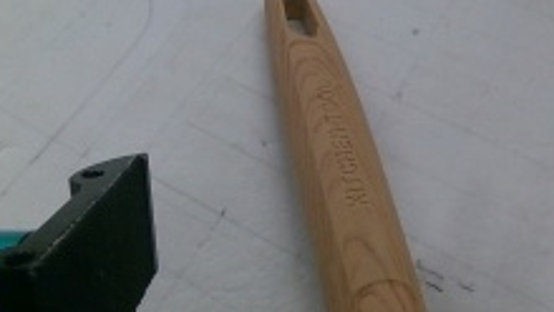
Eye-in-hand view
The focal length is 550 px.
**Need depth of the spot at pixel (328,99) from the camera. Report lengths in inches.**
about 5.8 in

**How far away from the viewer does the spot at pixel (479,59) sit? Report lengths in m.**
about 0.176 m

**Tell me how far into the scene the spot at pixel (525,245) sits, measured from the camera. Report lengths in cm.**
about 14.3 cm

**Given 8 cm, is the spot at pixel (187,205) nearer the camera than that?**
no

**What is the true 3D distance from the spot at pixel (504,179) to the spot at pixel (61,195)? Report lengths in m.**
about 0.125 m

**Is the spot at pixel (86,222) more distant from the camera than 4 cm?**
yes

